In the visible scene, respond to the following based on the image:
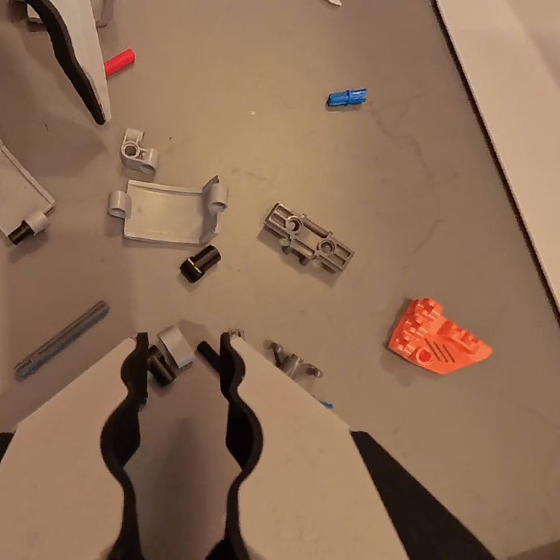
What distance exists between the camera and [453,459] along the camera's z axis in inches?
7.80

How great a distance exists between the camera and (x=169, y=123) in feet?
0.703

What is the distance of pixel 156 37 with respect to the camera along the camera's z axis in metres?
0.226

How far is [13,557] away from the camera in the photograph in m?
0.055

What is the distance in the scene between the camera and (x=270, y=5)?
246mm

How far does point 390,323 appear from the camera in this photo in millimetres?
211

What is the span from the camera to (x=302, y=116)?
0.232 meters
